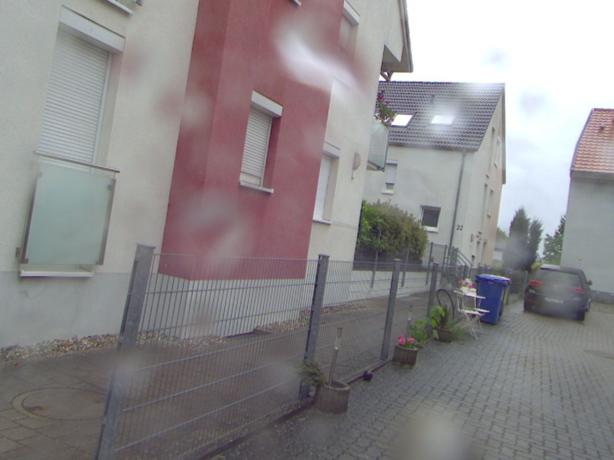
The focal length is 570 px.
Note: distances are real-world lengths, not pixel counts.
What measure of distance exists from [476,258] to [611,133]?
925 centimetres

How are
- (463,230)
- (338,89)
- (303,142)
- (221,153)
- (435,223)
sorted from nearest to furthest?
(221,153) → (303,142) → (338,89) → (463,230) → (435,223)

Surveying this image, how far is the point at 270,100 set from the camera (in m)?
8.24

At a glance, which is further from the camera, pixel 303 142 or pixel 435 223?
pixel 435 223

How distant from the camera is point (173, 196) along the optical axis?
7282mm

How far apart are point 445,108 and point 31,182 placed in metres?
25.6

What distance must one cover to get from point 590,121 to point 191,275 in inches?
1170

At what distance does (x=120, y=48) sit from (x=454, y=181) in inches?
821

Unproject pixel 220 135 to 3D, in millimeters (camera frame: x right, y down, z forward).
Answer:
(-1110, -1165, 7249)

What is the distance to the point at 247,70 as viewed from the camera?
7622 mm

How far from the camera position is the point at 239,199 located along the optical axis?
782 cm

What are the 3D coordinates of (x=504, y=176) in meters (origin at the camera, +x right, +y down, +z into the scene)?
(11.50, -2.98, 33.57)

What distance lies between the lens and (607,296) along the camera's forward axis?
26617 millimetres

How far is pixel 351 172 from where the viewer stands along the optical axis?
1271 cm

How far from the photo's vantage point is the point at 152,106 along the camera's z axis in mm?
6825

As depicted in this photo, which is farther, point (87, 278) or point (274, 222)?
point (274, 222)

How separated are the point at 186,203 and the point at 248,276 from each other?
1.63 meters

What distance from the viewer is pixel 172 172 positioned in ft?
23.9

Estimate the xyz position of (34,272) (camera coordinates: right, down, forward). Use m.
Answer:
(-2.73, 0.41, 5.69)

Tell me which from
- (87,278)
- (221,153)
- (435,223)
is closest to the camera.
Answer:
(87,278)

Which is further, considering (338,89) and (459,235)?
(459,235)

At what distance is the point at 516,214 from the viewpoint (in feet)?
118

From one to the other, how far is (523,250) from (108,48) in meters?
32.7
